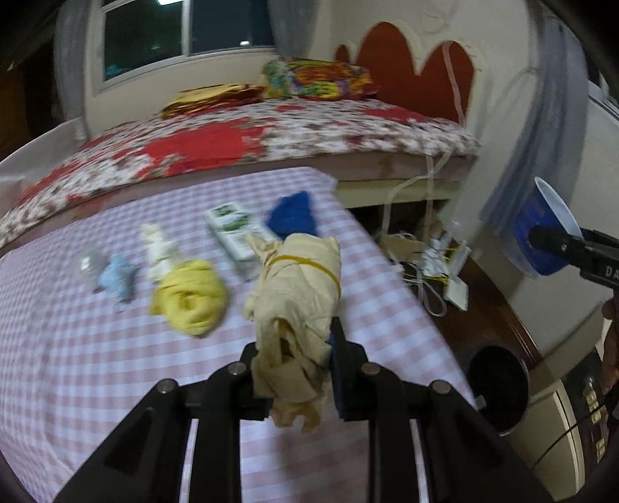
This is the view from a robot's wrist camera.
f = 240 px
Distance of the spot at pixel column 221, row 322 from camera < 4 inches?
nope
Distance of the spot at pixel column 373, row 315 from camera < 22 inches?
yep
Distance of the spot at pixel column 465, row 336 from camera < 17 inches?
nope
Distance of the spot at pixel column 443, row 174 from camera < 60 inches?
yep
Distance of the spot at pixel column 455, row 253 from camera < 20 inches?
nope
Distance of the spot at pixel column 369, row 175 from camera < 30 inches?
yep
